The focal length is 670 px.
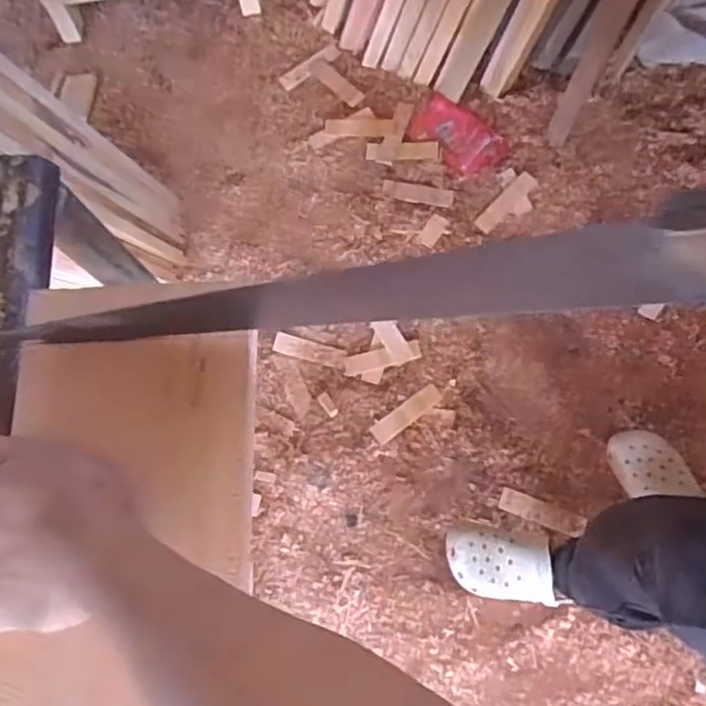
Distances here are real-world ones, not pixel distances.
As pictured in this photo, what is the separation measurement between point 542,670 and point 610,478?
0.343m

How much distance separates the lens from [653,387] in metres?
1.207

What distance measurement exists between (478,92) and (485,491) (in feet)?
2.643

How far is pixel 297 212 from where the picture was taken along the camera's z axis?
4.436ft

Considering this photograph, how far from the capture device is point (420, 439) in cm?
124.0

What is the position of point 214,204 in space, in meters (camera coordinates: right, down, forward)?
(-0.287, -0.308, 1.385)

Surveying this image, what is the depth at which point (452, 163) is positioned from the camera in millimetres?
1352

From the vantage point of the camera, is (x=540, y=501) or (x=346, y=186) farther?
(x=346, y=186)

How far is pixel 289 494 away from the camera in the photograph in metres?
1.220

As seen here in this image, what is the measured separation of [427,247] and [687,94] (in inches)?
22.94

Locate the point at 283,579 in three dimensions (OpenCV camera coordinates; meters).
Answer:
(-0.124, 0.403, 1.193)

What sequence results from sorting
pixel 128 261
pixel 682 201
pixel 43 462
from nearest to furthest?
pixel 682 201 < pixel 43 462 < pixel 128 261

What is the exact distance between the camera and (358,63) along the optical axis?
4.655 feet

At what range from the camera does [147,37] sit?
148.8cm

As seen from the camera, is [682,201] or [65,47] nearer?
[682,201]

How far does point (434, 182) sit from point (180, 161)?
0.530m

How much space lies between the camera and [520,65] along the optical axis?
52.73 inches

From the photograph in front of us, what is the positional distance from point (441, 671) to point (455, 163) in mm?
950

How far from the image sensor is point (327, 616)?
3.861ft

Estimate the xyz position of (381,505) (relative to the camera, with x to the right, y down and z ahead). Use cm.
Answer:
(5.1, 27.8, 121.6)

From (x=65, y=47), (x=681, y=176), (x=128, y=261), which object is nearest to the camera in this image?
(x=128, y=261)

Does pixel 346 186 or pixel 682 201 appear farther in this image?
pixel 346 186

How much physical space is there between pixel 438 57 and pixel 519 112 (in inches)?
7.76
